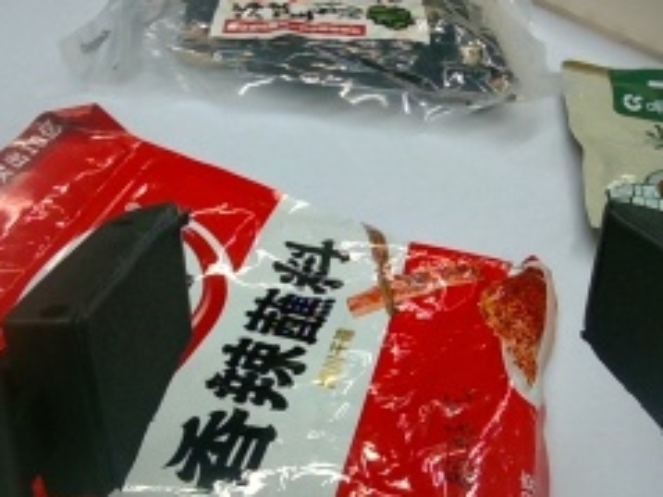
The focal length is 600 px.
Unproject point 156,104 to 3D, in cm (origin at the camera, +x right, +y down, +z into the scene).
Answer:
(-8.8, -7.3, 30.8)

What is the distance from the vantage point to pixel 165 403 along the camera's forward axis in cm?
17.3

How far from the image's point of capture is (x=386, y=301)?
0.210 metres

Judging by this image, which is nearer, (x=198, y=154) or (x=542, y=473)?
(x=542, y=473)

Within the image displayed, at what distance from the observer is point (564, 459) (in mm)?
182

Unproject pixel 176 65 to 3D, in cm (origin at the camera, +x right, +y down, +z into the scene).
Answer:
(-8.0, -9.4, 31.6)

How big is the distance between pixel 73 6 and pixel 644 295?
1.295ft

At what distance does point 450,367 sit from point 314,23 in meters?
0.228

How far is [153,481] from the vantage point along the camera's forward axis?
0.505 ft

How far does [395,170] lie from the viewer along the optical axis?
285 mm

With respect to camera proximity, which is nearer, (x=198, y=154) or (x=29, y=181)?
(x=29, y=181)

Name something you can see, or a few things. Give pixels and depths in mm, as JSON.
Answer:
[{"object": "red packet", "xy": [320, 395], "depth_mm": 175}]

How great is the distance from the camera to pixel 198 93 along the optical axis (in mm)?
318

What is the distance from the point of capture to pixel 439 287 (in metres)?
0.213

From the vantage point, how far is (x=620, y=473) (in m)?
0.180

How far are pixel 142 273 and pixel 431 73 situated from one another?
0.260 m

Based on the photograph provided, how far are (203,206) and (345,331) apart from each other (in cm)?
8.0

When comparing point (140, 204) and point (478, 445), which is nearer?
point (478, 445)
